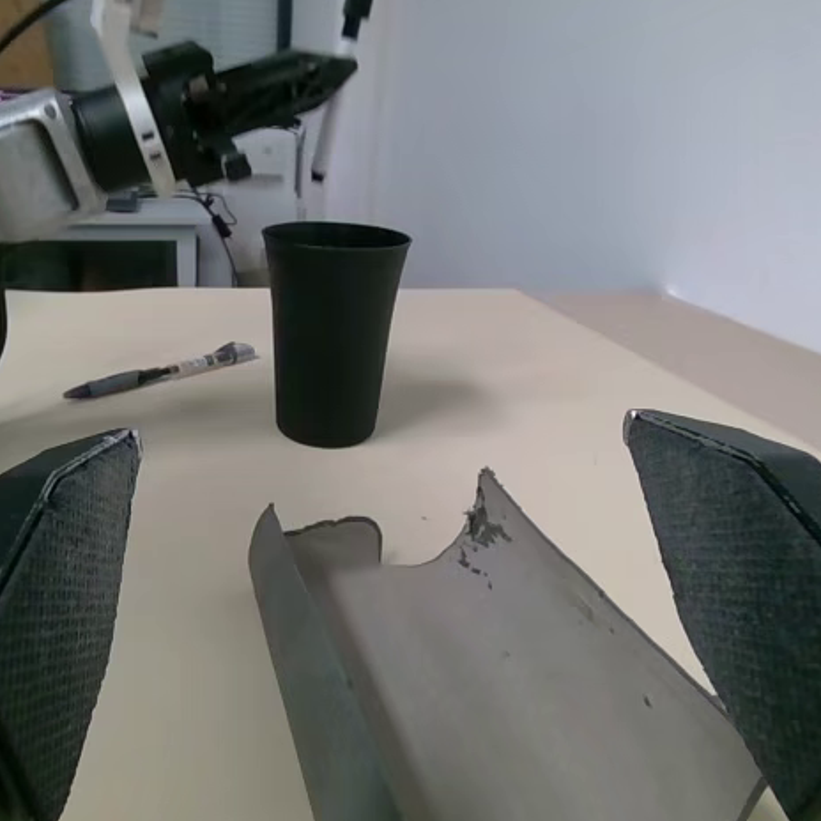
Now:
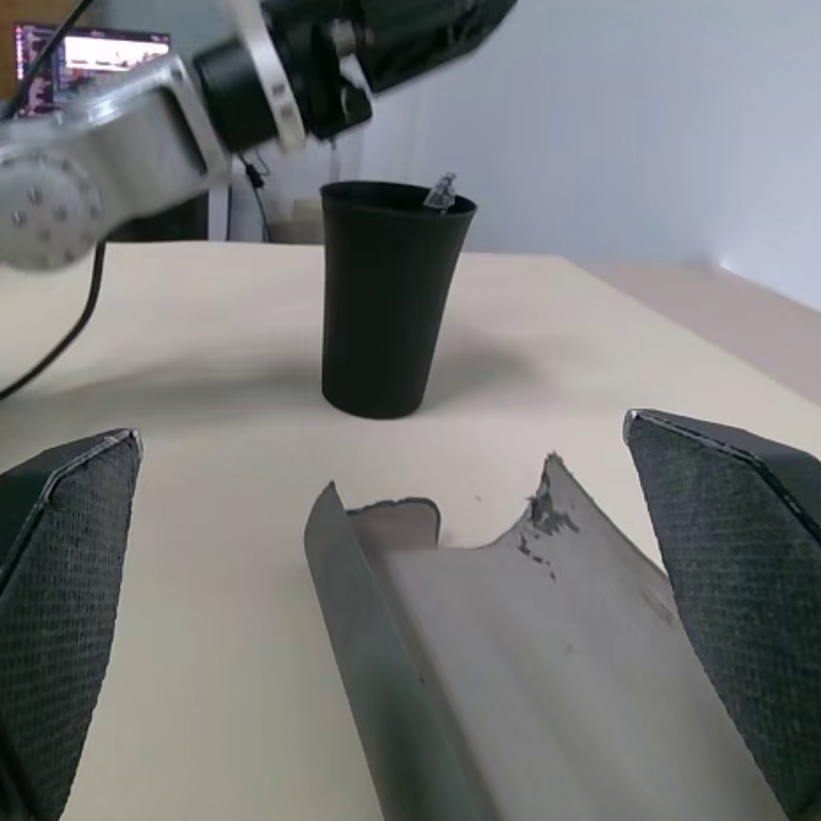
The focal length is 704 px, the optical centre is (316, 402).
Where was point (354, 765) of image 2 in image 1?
[292, 775]
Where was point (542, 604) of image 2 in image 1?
[480, 614]
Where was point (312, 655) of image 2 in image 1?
[254, 673]
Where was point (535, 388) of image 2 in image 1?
[483, 413]
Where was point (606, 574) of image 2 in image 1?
[538, 580]
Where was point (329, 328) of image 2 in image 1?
[277, 361]
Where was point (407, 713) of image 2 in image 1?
[334, 717]
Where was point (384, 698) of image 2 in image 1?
[316, 705]
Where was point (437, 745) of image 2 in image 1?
[361, 744]
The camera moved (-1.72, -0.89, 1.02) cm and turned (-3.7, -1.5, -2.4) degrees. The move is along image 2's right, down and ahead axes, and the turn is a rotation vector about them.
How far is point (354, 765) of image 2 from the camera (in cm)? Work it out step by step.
In image 1: (292, 775)
Lens distortion: small
Without the rotation = (292, 775) rotated by (3.7, 1.5, 2.4) degrees = (297, 717)
Parallax in x = 297 - 354 = -57 px
Pixels from centre = 297 - 316 = -19 px
Depth = (focal length * move right - pixels from centre * move ahead) / parallax = (704 * (-1.72) - (-19) * 1.02) / (-57) = (-1210.88 - (-19.38)) / (-57) = -1191.5 / (-57) = 20.9 cm
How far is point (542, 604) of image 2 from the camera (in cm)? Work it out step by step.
In image 1: (480, 614)
Lens distortion: small
Without the rotation = (480, 614) rotated by (3.7, 1.5, 2.4) degrees = (489, 573)
Parallax in x = 489 - 542 = -53 px
Pixels from centre = 489 - 316 = 173 px
Depth = (focal length * move right - pixels from centre * move ahead) / parallax = (704 * (-1.72) - 173 * 1.02) / (-53) = (-1210.88 - 176.46) / (-53) = -1387.34 / (-53) = 26.2 cm
